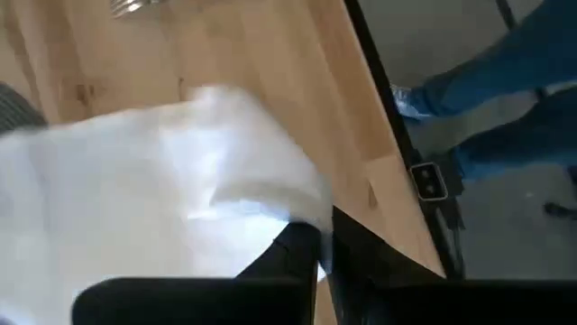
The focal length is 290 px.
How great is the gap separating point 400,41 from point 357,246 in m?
1.304

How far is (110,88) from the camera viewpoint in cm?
29.6

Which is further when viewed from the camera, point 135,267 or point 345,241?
point 135,267

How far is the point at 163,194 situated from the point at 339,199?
189 mm

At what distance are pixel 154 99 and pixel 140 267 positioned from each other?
0.168m

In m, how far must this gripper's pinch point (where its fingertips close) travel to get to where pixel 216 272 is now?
0.205

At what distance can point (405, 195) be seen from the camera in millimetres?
356

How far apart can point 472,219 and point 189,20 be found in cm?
120.1

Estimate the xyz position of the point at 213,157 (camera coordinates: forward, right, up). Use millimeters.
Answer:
(290, -77, 8)

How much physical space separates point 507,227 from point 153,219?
1.333m

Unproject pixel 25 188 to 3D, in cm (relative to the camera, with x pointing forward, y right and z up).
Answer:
(26.4, -24.3, -2.1)

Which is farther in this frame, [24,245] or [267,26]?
[267,26]

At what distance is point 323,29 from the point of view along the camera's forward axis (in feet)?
1.192

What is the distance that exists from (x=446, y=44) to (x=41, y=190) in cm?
141.6

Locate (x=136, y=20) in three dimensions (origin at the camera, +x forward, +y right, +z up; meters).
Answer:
(0.312, -0.166, 0.157)

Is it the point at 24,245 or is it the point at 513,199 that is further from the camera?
the point at 513,199

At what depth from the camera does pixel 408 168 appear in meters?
0.357

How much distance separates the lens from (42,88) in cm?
28.2

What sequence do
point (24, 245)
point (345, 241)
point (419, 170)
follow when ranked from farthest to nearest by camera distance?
point (419, 170) > point (24, 245) > point (345, 241)

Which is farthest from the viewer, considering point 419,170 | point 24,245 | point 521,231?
point 521,231

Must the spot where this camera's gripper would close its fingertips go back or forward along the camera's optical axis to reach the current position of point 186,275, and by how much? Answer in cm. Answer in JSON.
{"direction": "forward", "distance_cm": 16.9}

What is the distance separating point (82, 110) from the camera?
0.940 ft

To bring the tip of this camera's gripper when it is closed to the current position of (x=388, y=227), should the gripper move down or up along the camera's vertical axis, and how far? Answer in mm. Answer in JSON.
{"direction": "down", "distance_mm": 55}

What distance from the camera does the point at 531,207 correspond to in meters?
1.183

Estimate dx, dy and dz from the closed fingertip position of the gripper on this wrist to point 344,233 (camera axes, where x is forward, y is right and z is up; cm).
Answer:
(-3.2, 0.4, 0.1)

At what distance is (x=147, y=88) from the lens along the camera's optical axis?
305 millimetres

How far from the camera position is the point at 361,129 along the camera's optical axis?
1.164 ft
